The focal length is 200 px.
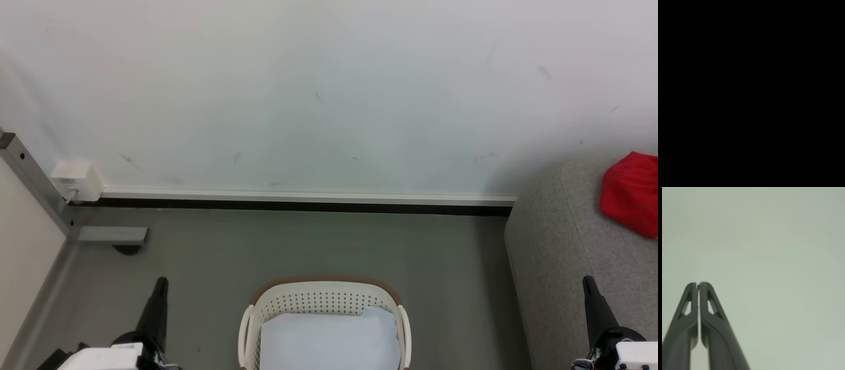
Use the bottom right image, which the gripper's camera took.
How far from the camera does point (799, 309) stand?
2.602 feet

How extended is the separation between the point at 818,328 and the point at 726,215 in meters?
0.565

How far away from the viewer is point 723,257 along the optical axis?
2.045 feet

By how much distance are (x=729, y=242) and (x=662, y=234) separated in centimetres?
20.3

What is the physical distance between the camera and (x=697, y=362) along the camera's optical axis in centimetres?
79.0

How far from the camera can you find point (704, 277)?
643 millimetres

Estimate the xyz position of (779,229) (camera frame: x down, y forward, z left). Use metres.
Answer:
(-0.142, 0.623, -0.073)

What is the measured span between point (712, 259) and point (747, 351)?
0.445 meters

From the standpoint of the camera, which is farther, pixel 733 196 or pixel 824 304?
pixel 824 304

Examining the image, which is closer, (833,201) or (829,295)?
(833,201)

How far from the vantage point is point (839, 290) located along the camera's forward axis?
780mm

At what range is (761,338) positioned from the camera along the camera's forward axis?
0.834m

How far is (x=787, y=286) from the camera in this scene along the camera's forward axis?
28.80 inches

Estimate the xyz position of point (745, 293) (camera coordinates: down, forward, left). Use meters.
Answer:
(0.050, 0.709, 0.030)

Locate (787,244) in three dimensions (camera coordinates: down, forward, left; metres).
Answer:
(-0.104, 0.652, -0.098)

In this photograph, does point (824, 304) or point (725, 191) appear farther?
point (824, 304)

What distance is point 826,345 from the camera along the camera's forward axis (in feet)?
3.007

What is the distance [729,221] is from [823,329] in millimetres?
563

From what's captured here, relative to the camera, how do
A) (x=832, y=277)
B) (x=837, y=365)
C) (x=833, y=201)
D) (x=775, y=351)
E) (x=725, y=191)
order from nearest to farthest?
(x=725, y=191) → (x=833, y=201) → (x=832, y=277) → (x=775, y=351) → (x=837, y=365)

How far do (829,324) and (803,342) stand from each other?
117 mm

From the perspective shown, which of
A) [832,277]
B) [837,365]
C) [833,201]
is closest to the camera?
[833,201]

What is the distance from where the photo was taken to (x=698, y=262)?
2.007 ft

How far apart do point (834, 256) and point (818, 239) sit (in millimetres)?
82
